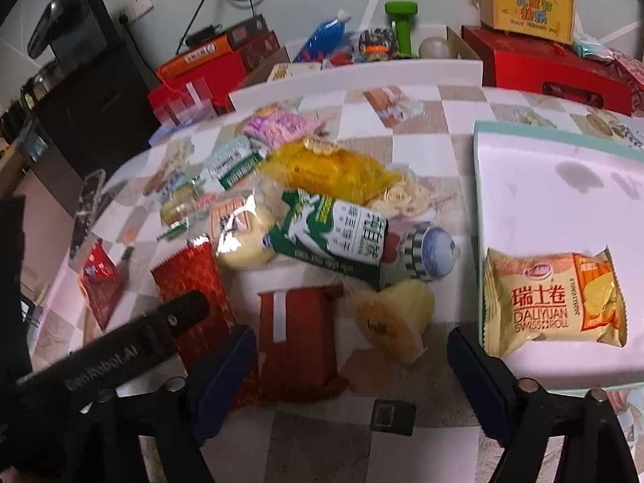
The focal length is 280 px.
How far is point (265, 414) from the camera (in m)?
0.15
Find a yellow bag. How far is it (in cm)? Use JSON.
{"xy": [329, 171], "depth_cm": 20.8}
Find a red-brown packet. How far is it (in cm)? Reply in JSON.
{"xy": [294, 339], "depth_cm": 14.6}
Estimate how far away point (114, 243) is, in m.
0.29
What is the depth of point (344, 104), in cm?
31.7
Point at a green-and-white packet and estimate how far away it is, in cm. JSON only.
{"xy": [329, 234], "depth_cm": 17.3}
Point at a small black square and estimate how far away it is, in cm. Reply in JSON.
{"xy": [391, 415], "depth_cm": 13.7}
